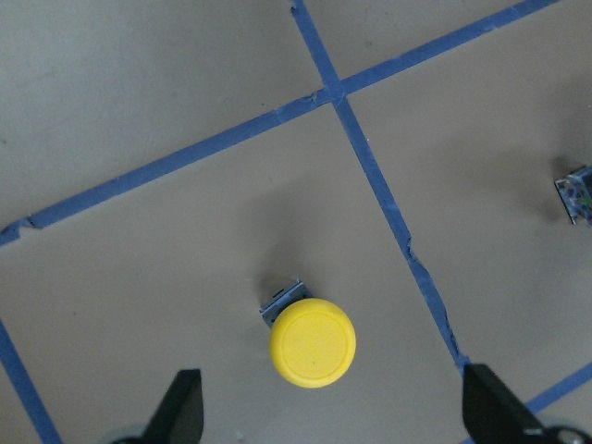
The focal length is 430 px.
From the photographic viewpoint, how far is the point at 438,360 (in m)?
0.274

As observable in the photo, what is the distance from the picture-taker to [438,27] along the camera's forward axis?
0.282 m

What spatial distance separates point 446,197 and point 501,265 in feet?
0.190

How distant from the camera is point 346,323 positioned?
20.5cm

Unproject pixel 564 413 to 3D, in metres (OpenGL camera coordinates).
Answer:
(0.176, -0.126, -0.282)

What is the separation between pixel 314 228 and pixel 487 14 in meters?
0.185

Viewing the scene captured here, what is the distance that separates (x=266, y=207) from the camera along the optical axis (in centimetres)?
26.5

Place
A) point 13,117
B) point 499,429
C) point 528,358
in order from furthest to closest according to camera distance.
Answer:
point 528,358 > point 13,117 > point 499,429

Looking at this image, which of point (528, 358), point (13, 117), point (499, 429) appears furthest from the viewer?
point (528, 358)

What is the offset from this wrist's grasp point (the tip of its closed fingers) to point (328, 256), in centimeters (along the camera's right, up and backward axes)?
(0.7, 3.6, -10.8)

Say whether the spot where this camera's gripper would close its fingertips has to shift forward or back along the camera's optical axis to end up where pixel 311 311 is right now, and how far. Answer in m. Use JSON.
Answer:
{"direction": "forward", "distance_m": 0.043}

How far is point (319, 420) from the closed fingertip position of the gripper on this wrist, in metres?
0.123

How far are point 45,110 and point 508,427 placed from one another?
27.5cm

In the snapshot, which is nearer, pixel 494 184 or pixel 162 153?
pixel 162 153

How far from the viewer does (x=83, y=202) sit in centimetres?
25.3

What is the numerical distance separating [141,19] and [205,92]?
0.190 feet

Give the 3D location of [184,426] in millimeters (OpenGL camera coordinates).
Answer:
(-33, -59, -124)

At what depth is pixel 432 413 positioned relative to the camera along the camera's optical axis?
0.893 feet

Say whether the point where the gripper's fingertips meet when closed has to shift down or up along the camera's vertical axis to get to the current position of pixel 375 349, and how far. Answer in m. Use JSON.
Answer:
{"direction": "down", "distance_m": 0.022}

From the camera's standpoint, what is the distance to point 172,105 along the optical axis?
0.261 m

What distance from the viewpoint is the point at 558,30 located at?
0.954 feet

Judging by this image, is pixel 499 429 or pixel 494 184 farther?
pixel 494 184

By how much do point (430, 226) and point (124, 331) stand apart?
199 mm

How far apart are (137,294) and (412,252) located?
17.1 cm

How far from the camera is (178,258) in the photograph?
0.258m

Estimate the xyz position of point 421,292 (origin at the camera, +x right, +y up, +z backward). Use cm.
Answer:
(7.8, -4.5, -27.4)

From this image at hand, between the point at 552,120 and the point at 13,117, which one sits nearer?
the point at 13,117
